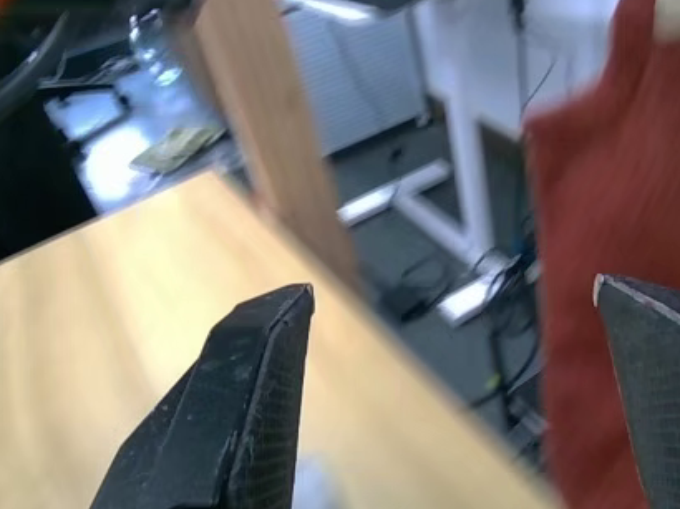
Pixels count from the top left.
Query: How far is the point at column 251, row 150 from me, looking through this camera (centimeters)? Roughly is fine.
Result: Close to 40 cm.
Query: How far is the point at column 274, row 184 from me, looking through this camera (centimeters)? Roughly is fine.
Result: Close to 41 cm.
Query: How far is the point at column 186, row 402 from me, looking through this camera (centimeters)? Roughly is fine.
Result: Close to 7 cm.
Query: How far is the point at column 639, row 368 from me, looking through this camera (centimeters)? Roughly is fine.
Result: Close to 9 cm.
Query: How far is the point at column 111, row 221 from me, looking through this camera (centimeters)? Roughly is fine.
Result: Close to 48 cm.
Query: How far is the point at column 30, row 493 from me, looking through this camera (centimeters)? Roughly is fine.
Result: Close to 30 cm.
